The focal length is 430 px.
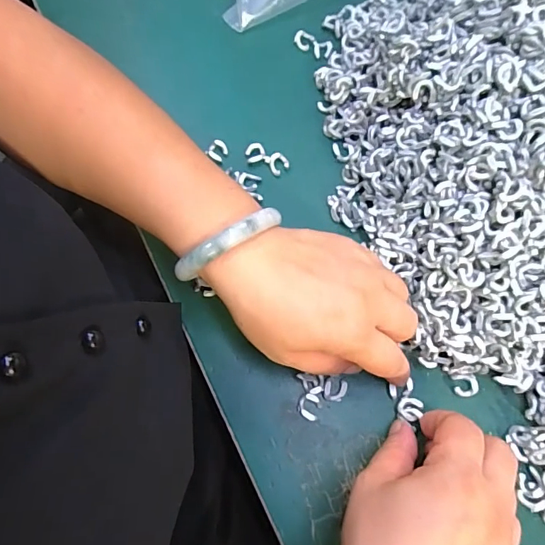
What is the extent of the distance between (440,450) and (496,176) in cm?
15.9

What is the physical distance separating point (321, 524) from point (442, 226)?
0.194 meters

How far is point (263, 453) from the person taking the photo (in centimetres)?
26.3

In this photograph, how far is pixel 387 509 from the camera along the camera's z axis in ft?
0.642

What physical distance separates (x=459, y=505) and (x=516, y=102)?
232mm

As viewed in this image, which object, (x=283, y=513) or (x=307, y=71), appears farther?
(x=307, y=71)

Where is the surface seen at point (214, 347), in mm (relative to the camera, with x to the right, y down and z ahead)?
(-40, 51, 286)

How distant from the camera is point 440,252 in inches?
10.44

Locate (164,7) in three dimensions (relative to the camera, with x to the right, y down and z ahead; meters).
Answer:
(-0.093, -0.226, 0.375)

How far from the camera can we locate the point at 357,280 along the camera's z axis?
226mm

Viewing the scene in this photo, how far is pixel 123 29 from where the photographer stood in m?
0.373

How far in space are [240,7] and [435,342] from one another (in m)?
0.304

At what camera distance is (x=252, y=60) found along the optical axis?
36.1 cm

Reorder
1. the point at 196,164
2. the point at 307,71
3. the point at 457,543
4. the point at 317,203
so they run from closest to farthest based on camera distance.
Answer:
the point at 457,543 < the point at 196,164 < the point at 317,203 < the point at 307,71

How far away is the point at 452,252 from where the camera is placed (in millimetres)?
262

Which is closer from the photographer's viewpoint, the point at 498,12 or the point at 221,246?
the point at 221,246

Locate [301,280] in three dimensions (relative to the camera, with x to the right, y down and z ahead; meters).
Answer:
(0.015, 0.005, 0.221)

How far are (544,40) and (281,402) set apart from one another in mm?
270

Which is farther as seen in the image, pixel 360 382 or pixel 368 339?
pixel 360 382

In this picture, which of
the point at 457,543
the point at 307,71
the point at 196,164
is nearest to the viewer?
the point at 457,543

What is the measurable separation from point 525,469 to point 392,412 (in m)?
0.084

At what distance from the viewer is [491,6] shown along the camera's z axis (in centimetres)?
29.3

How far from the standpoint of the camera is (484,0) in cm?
29.5
